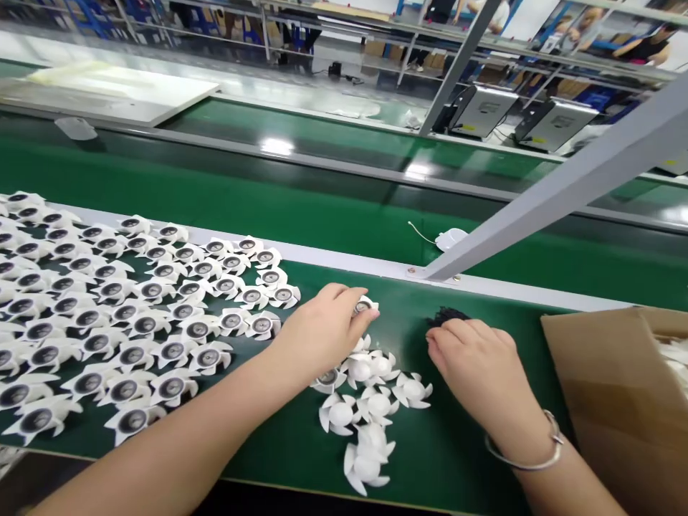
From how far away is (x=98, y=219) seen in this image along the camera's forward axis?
0.316 meters

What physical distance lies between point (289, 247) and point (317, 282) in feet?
0.276

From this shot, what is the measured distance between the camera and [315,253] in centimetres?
34.5

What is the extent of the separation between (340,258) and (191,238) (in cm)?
23.6

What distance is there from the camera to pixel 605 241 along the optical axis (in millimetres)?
1111

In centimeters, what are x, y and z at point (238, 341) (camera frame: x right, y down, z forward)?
(-13.2, 13.7, 27.4)

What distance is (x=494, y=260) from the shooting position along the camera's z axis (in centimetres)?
130.0

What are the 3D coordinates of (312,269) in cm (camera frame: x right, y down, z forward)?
(-5.0, 2.3, 34.2)

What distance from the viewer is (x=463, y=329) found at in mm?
256

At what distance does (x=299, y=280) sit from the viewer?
1.094ft

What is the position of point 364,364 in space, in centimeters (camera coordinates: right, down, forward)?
(2.2, 15.8, 25.2)

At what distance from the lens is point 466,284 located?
1.180 feet

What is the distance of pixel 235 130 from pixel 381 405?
82.5 centimetres

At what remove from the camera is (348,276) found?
349 mm

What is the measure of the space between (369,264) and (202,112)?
750 mm

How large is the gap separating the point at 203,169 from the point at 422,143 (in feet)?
2.224

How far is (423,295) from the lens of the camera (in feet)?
1.154
